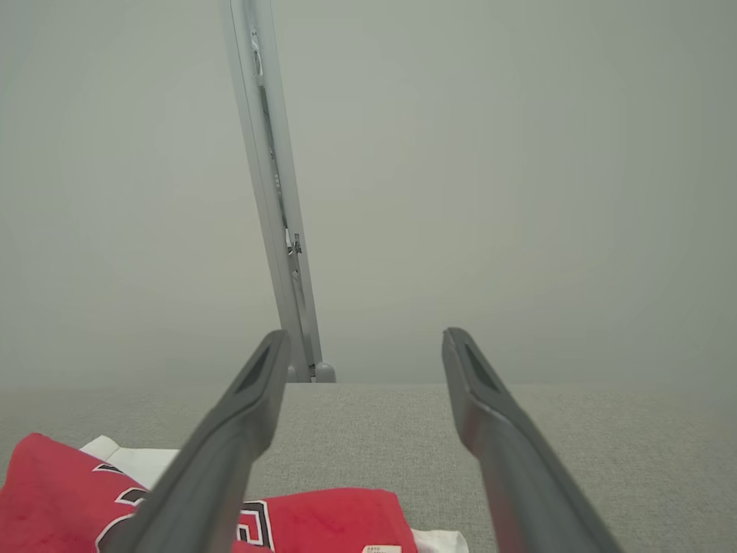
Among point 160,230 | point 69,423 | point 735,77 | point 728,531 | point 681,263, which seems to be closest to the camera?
point 728,531

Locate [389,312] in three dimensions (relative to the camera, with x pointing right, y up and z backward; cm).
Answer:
(3.6, -6.5, -66.7)

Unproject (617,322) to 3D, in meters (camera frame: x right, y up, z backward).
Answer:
(0.400, -0.074, -0.606)

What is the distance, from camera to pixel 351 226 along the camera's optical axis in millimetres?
636

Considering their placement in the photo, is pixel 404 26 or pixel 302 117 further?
pixel 302 117

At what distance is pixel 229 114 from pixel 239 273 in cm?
26.0

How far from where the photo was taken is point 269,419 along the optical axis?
0.260 feet

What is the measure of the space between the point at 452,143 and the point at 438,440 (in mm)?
433

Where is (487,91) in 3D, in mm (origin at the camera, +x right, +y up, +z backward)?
(167, 259, -551)

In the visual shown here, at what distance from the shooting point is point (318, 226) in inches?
25.41

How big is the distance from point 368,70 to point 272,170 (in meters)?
0.211

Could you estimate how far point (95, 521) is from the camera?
191mm

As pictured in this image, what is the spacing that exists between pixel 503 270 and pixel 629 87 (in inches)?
11.50

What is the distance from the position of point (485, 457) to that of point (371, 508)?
185 mm

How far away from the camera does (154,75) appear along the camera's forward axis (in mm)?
607

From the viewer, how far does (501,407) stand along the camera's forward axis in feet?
0.250

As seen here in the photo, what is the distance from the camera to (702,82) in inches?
19.73

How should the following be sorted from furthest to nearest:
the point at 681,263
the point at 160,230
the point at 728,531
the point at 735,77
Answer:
the point at 160,230 > the point at 681,263 > the point at 735,77 > the point at 728,531

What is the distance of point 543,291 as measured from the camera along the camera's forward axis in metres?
0.614

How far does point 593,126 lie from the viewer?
54.0 cm

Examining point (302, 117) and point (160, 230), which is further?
point (160, 230)

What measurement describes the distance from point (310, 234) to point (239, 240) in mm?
128
